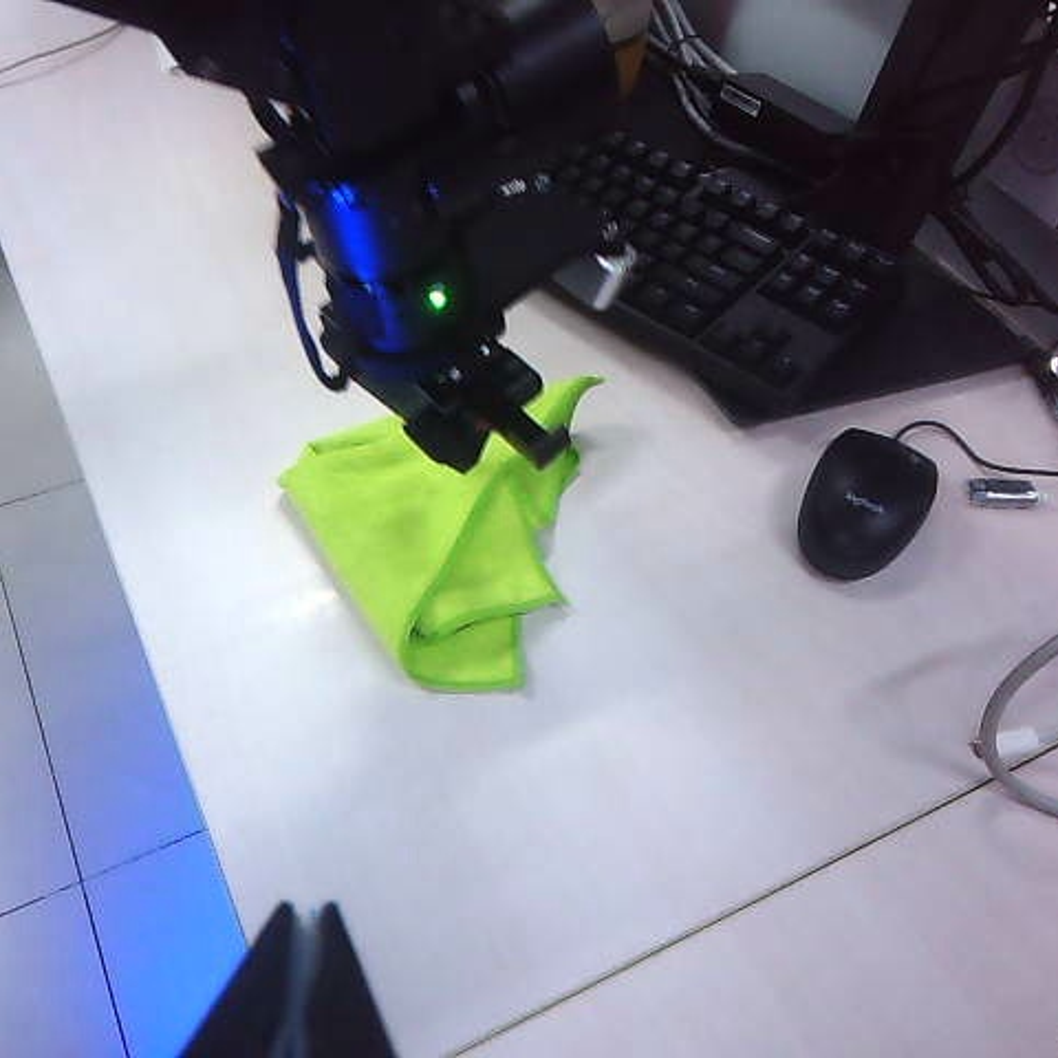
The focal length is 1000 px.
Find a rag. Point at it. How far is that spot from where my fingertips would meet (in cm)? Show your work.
Where the fingertips would meet: pixel (304, 915), depth ≈ 9.6 cm
Rag: pixel (441, 552), depth ≈ 51.5 cm
Forward = object depth − fingertip depth = 51.5 − 9.6 = 41.9 cm
Right of the fingertips ≈ 3.1 cm
Down from the fingertips ≈ -2.4 cm
Total distance = √(forward² + right² + down²) = √(41.9² + 3.1² + (-2.4)²) = 42.1 cm
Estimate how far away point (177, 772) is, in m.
1.27
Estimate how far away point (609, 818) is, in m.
0.46
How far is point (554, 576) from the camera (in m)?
0.55
